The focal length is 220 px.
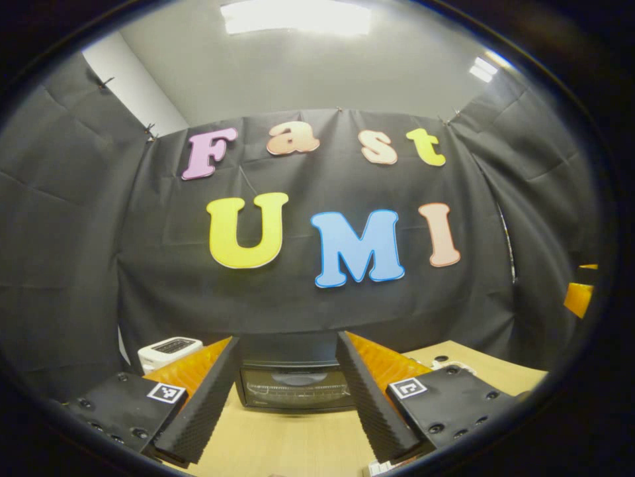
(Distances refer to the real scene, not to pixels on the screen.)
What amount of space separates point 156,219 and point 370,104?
7.746ft

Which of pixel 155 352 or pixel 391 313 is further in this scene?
pixel 391 313

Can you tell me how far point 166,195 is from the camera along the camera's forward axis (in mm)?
843

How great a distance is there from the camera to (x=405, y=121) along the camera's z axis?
1.083 m

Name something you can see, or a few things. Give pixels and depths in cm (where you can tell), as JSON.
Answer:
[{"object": "toaster", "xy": [168, 350], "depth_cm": 42.5}, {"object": "table", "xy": [288, 444]}, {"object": "oven", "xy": [295, 383], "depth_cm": 34.6}]

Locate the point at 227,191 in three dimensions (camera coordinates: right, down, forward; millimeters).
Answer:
(-400, -245, 876)

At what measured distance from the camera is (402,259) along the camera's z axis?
33.10 inches

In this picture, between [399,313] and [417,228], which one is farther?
[417,228]

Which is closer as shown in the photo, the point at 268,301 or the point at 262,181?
the point at 268,301

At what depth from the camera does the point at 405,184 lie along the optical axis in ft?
3.132

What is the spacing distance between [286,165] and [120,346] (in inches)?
52.30

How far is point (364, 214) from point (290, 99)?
1.888 meters

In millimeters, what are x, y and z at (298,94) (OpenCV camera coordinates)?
(-116, -1735, 1752)

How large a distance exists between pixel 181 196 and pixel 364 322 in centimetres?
104.6

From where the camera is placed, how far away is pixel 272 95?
1731 mm

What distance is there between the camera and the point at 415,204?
0.925 m

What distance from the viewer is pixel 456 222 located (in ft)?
2.973

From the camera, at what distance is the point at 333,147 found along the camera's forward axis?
98.0cm
